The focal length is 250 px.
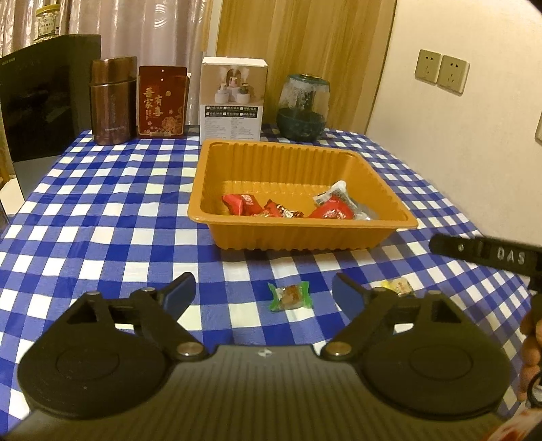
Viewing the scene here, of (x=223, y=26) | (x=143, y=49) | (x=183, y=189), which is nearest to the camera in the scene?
(x=183, y=189)

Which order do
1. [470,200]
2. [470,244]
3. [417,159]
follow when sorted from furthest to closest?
[417,159] → [470,200] → [470,244]

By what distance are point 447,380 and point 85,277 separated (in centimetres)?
29.6

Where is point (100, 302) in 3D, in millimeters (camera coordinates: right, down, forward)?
(-62, 33, 77)

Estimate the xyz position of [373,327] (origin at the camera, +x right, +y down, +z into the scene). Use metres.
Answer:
(0.034, 0.035, 0.068)

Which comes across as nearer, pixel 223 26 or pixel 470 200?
pixel 470 200

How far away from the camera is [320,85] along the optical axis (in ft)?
1.707

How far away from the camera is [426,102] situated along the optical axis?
51.2 cm

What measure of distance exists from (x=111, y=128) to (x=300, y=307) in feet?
1.644

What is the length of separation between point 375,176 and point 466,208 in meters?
0.302

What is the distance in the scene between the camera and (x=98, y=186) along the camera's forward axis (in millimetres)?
347

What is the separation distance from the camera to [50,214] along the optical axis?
0.272 meters

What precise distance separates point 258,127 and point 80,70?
0.595 meters

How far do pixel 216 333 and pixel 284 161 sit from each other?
294 millimetres

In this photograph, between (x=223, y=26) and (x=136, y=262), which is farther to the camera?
(x=223, y=26)

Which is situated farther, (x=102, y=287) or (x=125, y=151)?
(x=125, y=151)

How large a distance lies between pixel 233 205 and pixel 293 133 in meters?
0.348

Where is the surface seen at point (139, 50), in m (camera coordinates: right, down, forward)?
(-0.697, -0.913, 1.063)

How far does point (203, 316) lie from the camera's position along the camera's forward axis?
0.216m

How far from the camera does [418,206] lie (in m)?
0.442

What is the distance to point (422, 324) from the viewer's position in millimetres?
63

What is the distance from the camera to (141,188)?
1.183ft

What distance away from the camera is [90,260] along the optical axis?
0.235m
